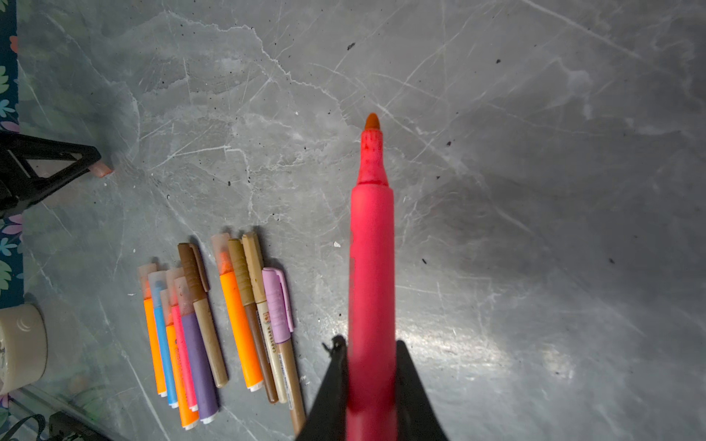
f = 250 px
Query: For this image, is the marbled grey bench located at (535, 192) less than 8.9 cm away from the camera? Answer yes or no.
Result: no
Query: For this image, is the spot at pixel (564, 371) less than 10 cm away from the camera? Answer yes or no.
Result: no
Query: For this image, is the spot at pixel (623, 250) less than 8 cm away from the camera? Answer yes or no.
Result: no
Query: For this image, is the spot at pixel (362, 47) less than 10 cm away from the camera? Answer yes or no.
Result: no
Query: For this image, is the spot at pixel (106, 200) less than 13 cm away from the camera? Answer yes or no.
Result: no
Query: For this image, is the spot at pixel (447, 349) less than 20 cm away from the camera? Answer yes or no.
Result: yes
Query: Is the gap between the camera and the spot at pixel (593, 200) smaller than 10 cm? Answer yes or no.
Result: no
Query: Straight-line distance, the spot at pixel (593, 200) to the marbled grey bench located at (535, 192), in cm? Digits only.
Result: 2.7
